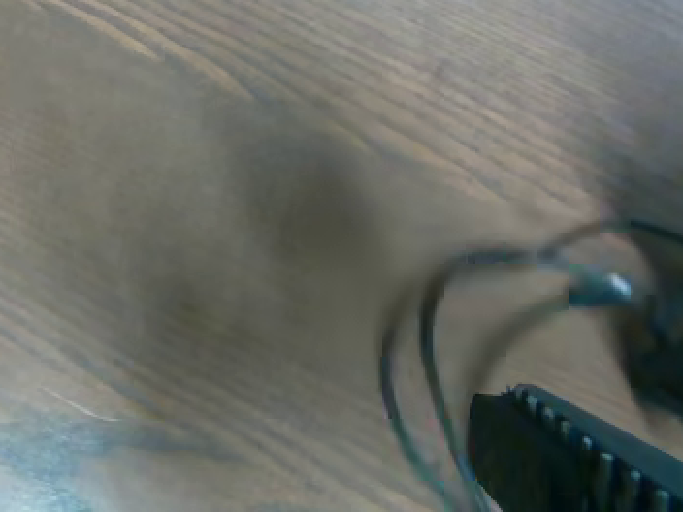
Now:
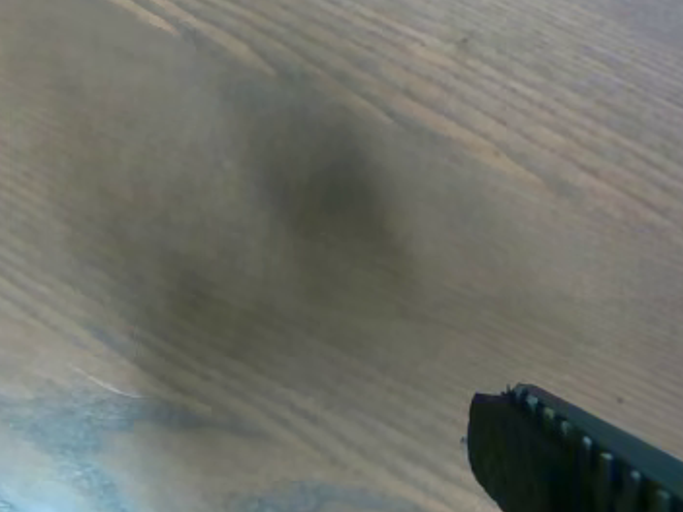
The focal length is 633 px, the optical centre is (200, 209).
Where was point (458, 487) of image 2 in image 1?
[432, 511]
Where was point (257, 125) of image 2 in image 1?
[235, 150]
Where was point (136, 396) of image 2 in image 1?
[113, 420]
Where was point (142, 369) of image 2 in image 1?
[119, 393]
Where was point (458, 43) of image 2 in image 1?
[433, 72]
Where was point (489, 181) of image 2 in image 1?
[462, 207]
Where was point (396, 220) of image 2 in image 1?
[372, 245]
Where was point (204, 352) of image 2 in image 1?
[181, 375]
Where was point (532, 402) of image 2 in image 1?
on the gripper
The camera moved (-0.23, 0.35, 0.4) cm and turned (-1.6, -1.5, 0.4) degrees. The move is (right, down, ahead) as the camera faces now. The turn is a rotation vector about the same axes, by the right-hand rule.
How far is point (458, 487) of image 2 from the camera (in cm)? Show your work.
Same point in image 1: (432, 511)
Lens distortion: small
With the camera's turn undone = (432, 511) rotated by (1.6, 1.5, -0.4) degrees = (450, 491)
Disparity in x = 450 − 458 = -8 px, too small to triangulate
Depth ≈ 28.5 cm
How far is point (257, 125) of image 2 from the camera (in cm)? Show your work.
Same point in image 1: (235, 150)
Lens distortion: small
With the camera's turn undone = (235, 150) rotated by (1.6, 1.5, -0.4) degrees = (251, 132)
Disparity in y = 132 − 125 = 7 px, too small to triangulate
Depth ≈ 34.6 cm
